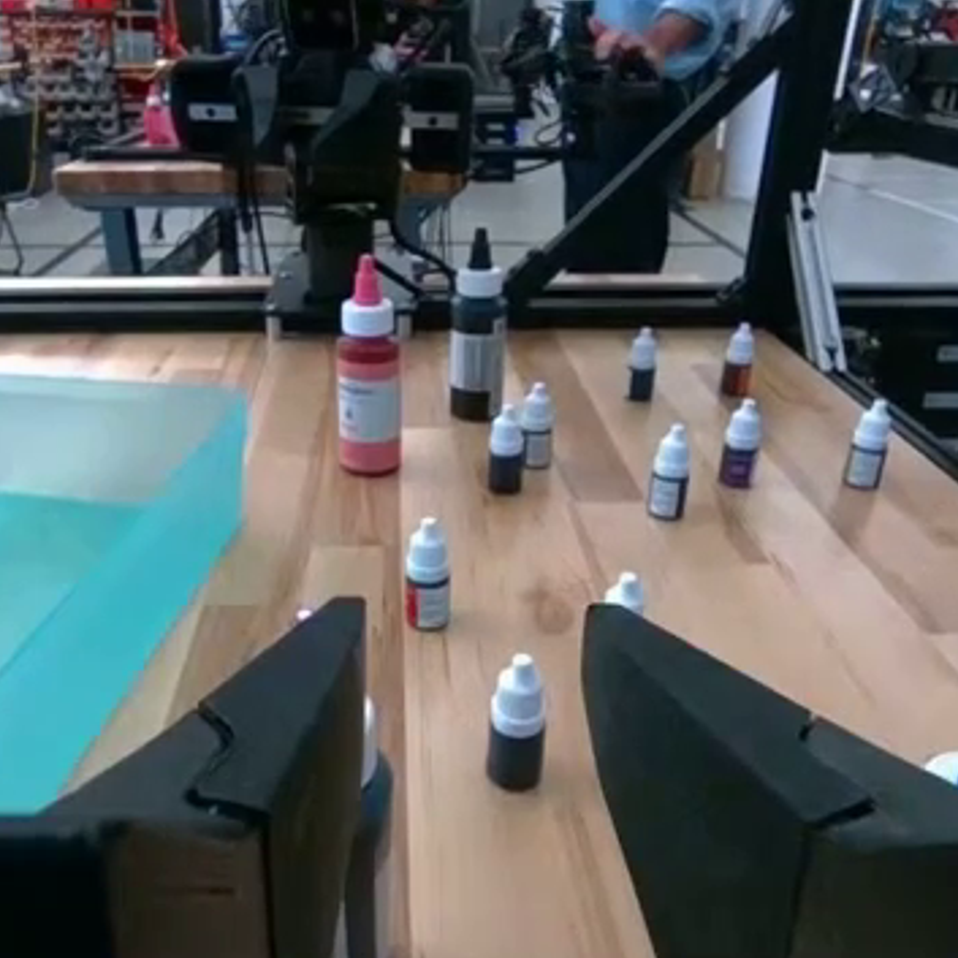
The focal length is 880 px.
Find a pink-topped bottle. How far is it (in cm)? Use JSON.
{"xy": [370, 422], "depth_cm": 48.6}
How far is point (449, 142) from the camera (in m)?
0.55
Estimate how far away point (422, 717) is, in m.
0.32
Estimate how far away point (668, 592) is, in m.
0.40
